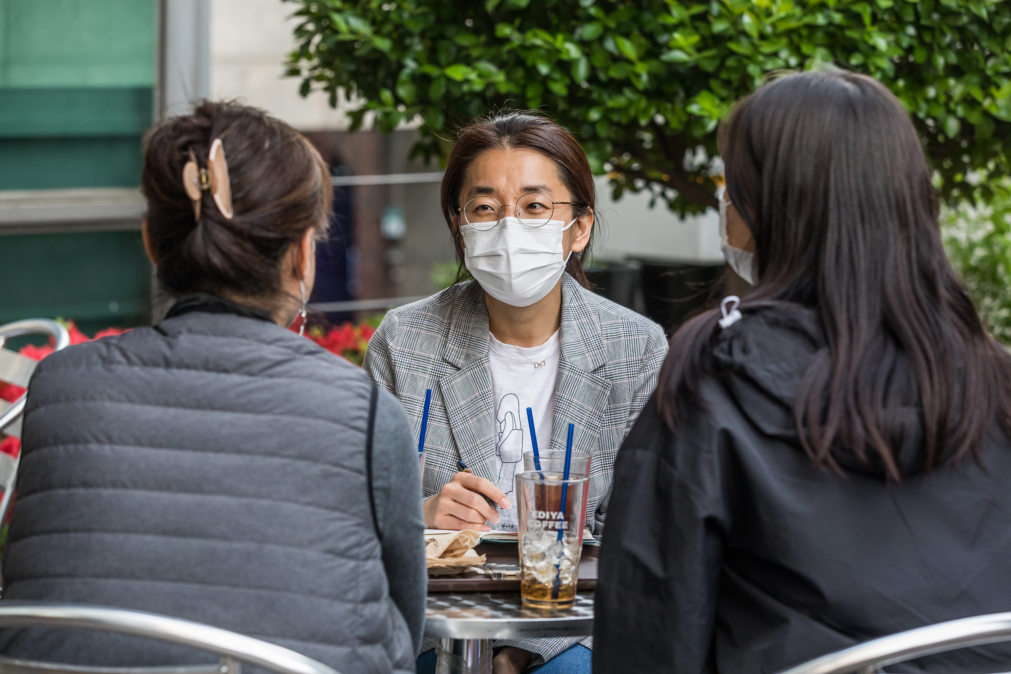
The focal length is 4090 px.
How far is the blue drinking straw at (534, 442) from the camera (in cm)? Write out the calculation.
Edge pixels: (529, 407), (538, 471)
True span: about 7.5 cm
Span in pixels = sqrt((538 - 529)^2 + (471 - 407)^2) = 65 px
Distance from the camera = focal length * true span / span in pixels = 4090 * 7.5 / 65 = 471.9 cm
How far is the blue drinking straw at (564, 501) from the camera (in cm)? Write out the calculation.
Edge pixels: (571, 422), (555, 600)
True span: about 19.2 cm
Span in pixels = sqrt((571 - 555)^2 + (600 - 422)^2) = 179 px
Distance from the camera = focal length * true span / span in pixels = 4090 * 19.2 / 179 = 438.7 cm
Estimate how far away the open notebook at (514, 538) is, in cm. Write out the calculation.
Edge pixels: (424, 530), (593, 537)
True span: about 19.2 cm
Span in pixels = sqrt((593 - 424)^2 + (537 - 530)^2) = 169 px
Distance from the camera = focal length * true span / span in pixels = 4090 * 19.2 / 169 = 464.7 cm
